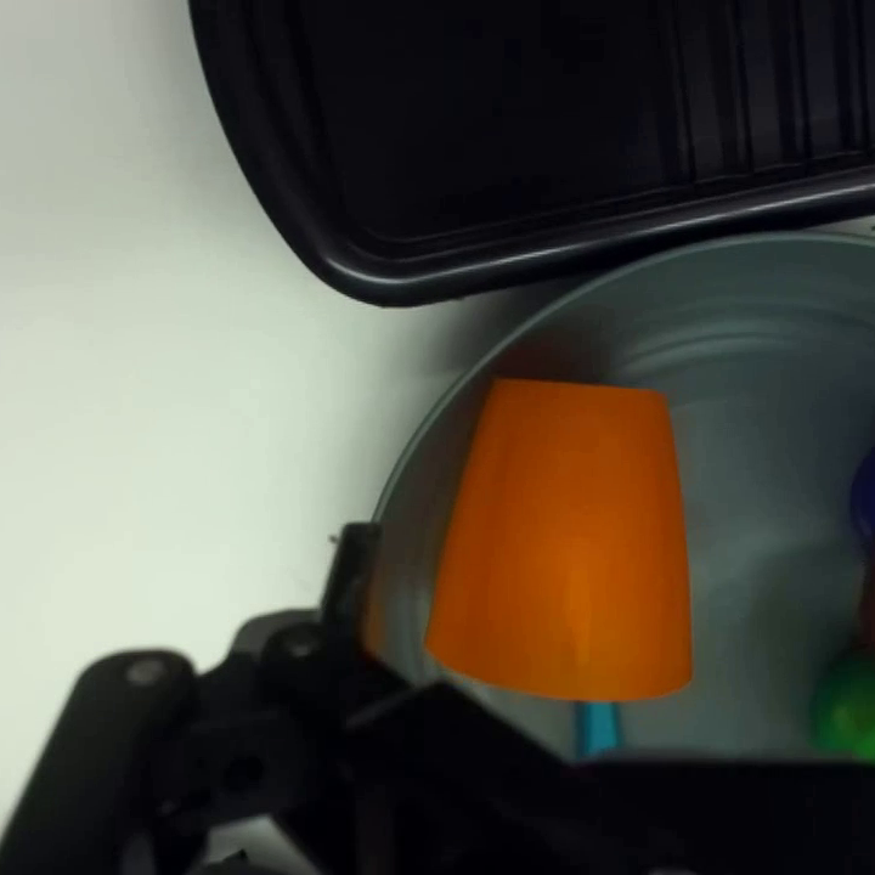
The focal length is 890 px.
How far should the jaws open to grab the orange cup near (571, 535), in centimetres? Use a full sentence.
Width-wise, the orange cup near (571, 535) comes in at 6.6cm.
In terms of distance to the camera, which is greater: the grey plate near (784, 363) or the orange cup near (571, 535)? Use a full sentence.
Between the grey plate near (784, 363) and the orange cup near (571, 535), the object deeper in the scene is the grey plate.
Which is nearer to us in this shot, the teal handle near (598, 728) or the black tray near (492, 263)? Use a full sentence.
Of the teal handle near (598, 728) and the black tray near (492, 263), the lower depth value goes to the black tray.
What is the true 3D distance from the black tray near (492, 263) to the teal handle near (598, 728), in centimetres? Use a full sentence.
The real-world distance between the black tray near (492, 263) and the teal handle near (598, 728) is approximately 17.2cm.
